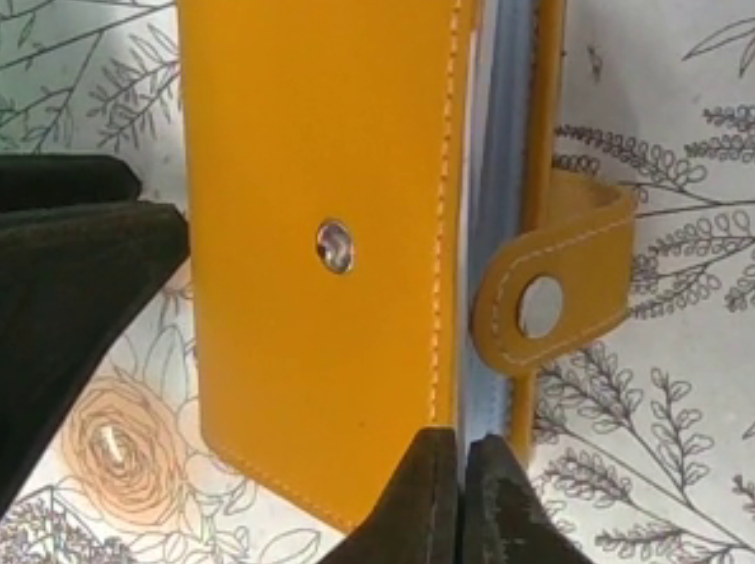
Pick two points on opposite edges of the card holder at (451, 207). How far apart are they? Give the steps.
Physical size ≈ 8.1 cm
Opposite edges: (189, 222), (630, 197)
Apparent size = sqrt((630 - 189)^2 + (222 - 197)^2) = 442 px
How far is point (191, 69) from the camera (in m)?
0.193
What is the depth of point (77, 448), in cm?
26.9
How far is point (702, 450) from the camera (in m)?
0.198
